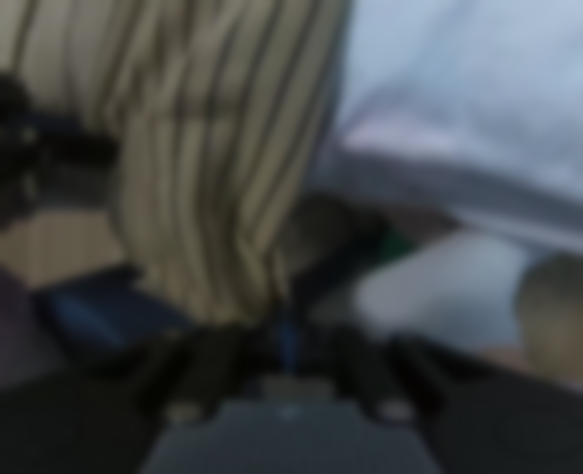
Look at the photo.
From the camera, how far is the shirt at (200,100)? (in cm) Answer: Around 14.6 cm.
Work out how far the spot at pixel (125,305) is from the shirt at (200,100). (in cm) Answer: Around 19.5 cm.
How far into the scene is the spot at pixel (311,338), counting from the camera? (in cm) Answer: Around 9.6 cm.
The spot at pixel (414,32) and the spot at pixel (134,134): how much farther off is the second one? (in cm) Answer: Around 5.0 cm.
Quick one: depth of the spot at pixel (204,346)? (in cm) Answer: Around 8.1 cm.
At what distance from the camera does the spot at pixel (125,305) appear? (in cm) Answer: Around 26.9 cm.
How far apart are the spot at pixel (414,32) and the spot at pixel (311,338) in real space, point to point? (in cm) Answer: Around 12.1 cm.
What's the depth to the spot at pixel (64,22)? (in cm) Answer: Around 18.1 cm.
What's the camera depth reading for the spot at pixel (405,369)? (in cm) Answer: Around 7.4 cm.
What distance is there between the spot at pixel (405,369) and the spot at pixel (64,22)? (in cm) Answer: Around 27.9 cm.
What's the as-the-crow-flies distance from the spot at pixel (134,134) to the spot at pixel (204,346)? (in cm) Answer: Around 13.5 cm.
